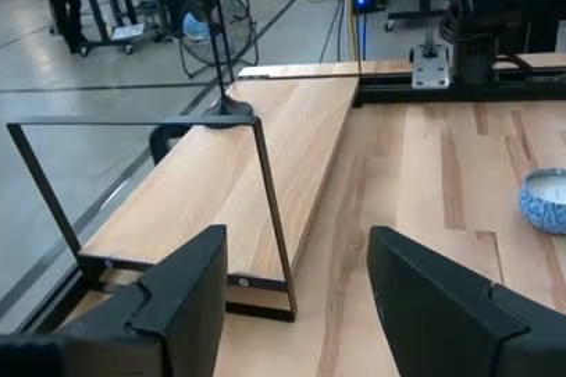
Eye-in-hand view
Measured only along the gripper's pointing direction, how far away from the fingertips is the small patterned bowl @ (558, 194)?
26.8 cm

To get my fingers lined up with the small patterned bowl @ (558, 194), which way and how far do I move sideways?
25.5 cm to the right

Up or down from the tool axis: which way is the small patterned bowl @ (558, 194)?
down

